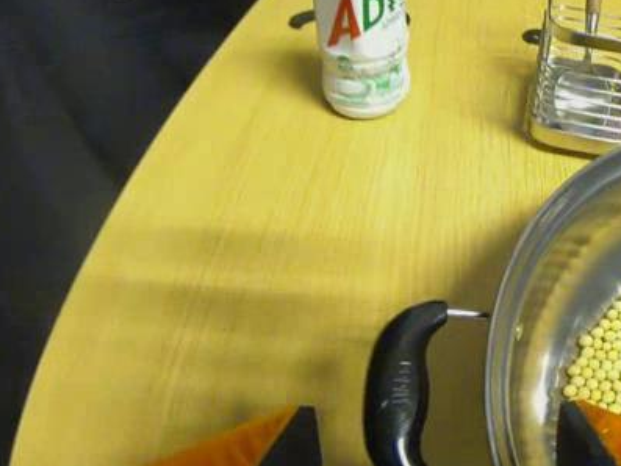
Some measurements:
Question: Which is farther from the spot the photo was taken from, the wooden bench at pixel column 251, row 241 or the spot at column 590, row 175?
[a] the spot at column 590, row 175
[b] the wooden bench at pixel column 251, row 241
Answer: [b] the wooden bench at pixel column 251, row 241

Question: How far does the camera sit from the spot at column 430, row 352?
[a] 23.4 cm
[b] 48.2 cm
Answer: [a] 23.4 cm

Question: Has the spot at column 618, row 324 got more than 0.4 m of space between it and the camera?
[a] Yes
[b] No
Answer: [b] No

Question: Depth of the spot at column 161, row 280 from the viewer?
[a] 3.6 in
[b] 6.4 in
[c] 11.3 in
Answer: [c] 11.3 in

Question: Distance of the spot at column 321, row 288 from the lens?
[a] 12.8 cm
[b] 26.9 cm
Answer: [b] 26.9 cm

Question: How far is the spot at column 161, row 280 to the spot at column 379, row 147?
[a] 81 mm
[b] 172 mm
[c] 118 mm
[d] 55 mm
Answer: [b] 172 mm

